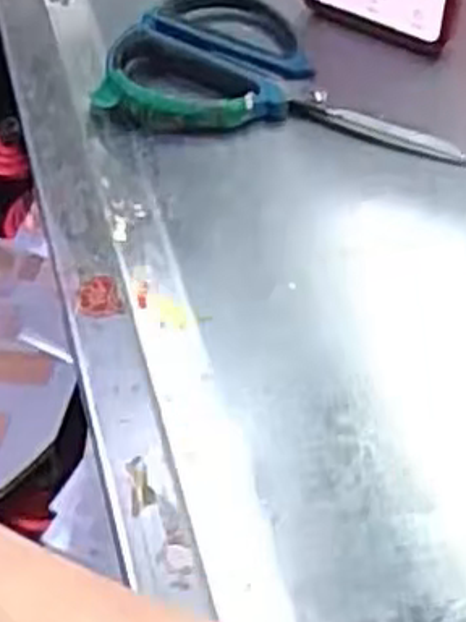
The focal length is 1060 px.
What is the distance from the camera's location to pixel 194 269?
413mm

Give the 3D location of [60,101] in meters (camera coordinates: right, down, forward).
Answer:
(-0.076, -0.092, 0.463)

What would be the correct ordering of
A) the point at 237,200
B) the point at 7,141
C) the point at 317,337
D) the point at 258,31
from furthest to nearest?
the point at 7,141 → the point at 258,31 → the point at 237,200 → the point at 317,337

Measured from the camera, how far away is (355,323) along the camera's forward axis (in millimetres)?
387

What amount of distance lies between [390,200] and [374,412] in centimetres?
9.9

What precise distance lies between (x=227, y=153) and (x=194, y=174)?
1.8 centimetres

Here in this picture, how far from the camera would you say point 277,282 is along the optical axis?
406 millimetres

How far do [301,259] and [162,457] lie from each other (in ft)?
0.316

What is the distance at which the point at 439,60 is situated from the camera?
0.474 metres

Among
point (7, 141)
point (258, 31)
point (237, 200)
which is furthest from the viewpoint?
point (7, 141)

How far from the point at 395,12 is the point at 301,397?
205 millimetres

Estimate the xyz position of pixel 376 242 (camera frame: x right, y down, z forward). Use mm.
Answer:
(56, -27, 408)

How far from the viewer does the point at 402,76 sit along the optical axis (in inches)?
18.70

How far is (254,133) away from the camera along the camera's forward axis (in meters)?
0.453

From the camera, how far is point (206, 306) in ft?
1.317

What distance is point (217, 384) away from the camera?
38.1 centimetres

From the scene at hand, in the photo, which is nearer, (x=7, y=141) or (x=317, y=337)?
(x=317, y=337)

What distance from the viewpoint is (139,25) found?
48.3cm

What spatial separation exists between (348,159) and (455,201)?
49 mm

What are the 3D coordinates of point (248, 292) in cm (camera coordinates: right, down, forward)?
(0.6, -0.7, 40.4)

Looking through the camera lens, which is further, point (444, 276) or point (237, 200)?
point (237, 200)

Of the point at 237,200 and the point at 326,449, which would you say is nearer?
the point at 326,449

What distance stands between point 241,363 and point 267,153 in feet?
0.349
